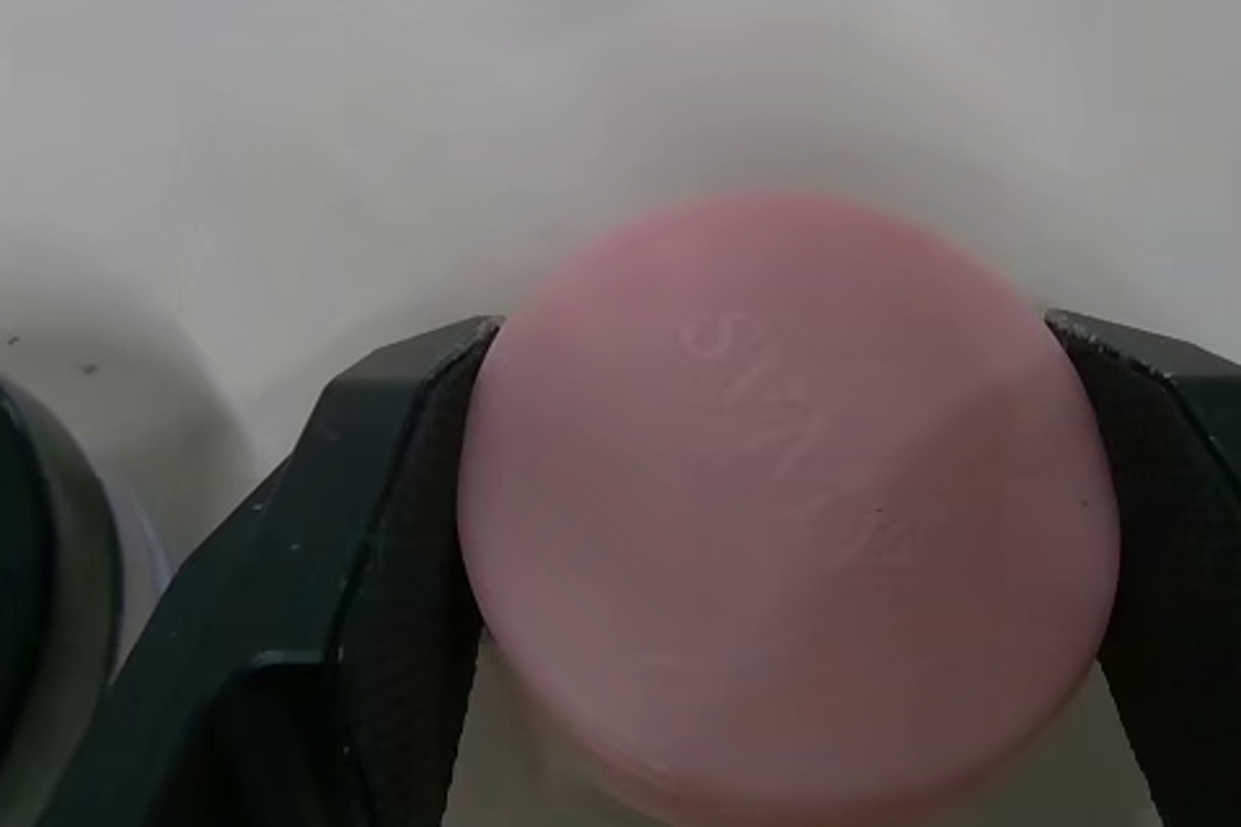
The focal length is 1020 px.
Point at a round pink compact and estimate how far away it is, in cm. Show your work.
Location: (792, 515)
Edge pixels: (643, 223), (937, 810)
Size in pixels = sqrt((937 - 643)^2 + (810 - 223)^2) = 657 px
Actual size ≈ 4.9 cm
Distance from the camera = focal length * actual size / size in pixels = 1020 * 4.9 / 657 = 7.6 cm
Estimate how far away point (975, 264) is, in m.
0.088
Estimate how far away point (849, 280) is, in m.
0.085
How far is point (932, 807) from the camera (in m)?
0.066
